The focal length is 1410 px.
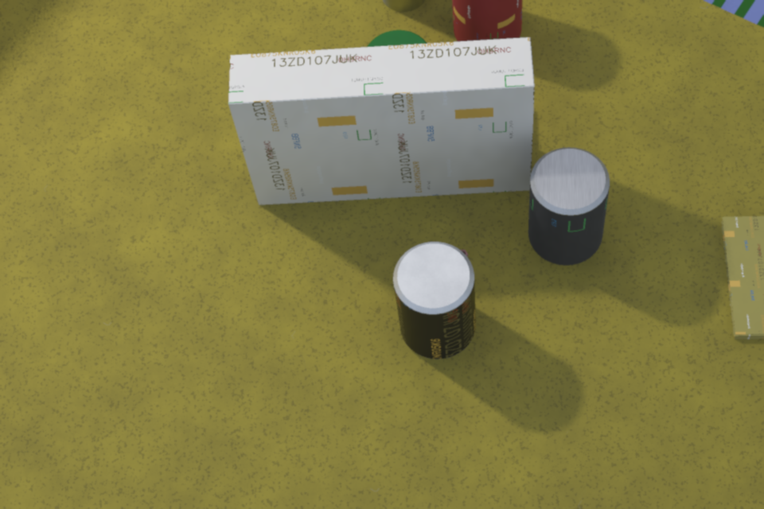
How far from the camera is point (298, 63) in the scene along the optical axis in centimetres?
130.6

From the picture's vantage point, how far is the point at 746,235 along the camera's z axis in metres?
1.388

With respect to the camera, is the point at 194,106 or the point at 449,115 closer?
the point at 449,115

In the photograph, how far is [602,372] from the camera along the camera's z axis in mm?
1341

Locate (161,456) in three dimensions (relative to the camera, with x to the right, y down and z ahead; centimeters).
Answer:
(-20.9, 19.1, 133.4)

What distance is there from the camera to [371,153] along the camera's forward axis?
1371mm

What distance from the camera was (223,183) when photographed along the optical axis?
147.1 cm

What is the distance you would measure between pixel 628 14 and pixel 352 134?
0.383m

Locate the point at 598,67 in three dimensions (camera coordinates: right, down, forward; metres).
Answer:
(0.232, -0.199, 1.504)

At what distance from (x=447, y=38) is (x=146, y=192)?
36.7cm

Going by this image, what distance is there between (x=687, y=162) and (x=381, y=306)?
0.349 metres

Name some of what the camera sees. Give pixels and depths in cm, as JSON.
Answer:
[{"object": "can", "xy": [567, 205], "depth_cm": 130.3}]

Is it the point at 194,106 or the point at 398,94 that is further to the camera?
the point at 194,106

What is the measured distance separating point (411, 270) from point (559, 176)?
168 millimetres

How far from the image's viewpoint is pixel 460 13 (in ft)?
4.837

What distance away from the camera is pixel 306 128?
4.360 ft

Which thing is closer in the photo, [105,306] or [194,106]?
[105,306]

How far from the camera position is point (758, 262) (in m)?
1.373
